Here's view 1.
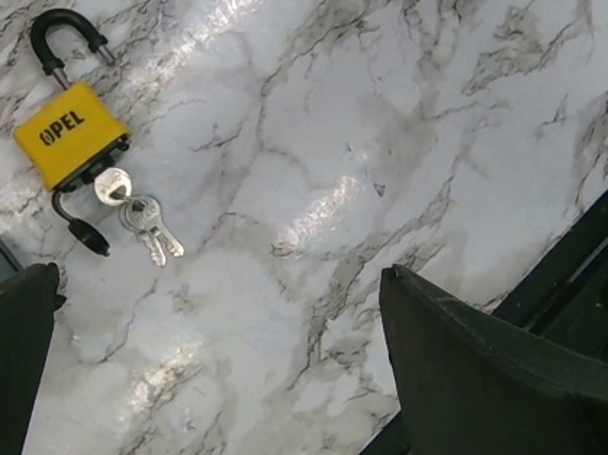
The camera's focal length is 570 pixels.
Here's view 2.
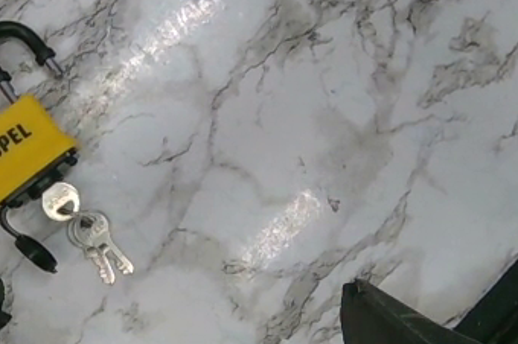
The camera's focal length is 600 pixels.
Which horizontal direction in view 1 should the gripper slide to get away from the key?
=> right
